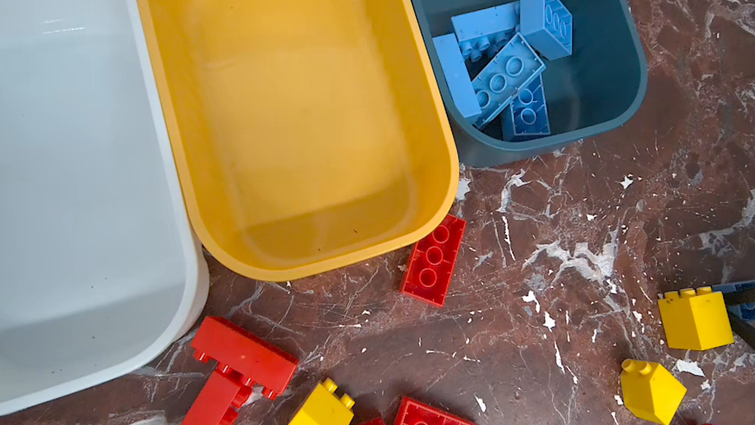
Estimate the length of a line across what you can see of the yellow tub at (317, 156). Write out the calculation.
Real size ≈ 16.3 cm
Edges: (162, 107), (422, 42)
Size in the image = √((422 − 162)² + (107 − 42)²) = 268 px
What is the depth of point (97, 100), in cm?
27.6
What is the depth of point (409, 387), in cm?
28.8
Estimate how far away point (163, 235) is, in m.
0.271
